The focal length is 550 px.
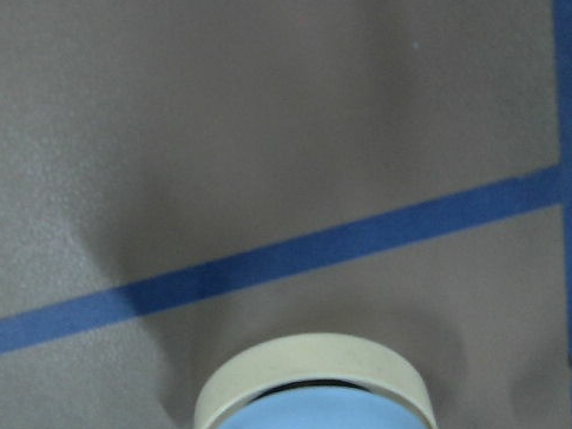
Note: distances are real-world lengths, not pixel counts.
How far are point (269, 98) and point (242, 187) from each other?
23mm

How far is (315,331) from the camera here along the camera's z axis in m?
0.15

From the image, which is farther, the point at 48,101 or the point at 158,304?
the point at 158,304

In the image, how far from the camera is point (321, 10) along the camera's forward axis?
0.366ft

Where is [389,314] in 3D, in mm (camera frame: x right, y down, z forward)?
(28, 27, 149)

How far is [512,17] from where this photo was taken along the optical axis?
0.376 feet

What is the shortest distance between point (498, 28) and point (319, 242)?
63 millimetres

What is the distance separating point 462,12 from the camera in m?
0.11

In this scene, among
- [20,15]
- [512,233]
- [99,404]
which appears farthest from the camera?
[99,404]

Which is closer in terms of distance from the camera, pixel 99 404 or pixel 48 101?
pixel 48 101

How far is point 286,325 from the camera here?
0.15m

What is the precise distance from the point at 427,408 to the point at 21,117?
12.1cm

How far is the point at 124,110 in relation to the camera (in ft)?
0.39

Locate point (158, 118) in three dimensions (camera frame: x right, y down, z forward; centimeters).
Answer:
(-2.8, -2.1, 12.1)

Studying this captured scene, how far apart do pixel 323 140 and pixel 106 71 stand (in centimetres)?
5.0

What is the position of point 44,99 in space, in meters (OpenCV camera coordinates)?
(-0.053, -0.025, 0.118)

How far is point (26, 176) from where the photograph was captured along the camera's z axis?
12.7 cm

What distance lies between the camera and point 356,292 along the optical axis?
0.475 ft

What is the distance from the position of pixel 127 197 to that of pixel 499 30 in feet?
0.30

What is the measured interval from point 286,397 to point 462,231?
0.06 metres

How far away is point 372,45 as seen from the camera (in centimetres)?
11.6

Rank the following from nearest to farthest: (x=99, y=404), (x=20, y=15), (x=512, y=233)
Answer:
(x=20, y=15) → (x=512, y=233) → (x=99, y=404)
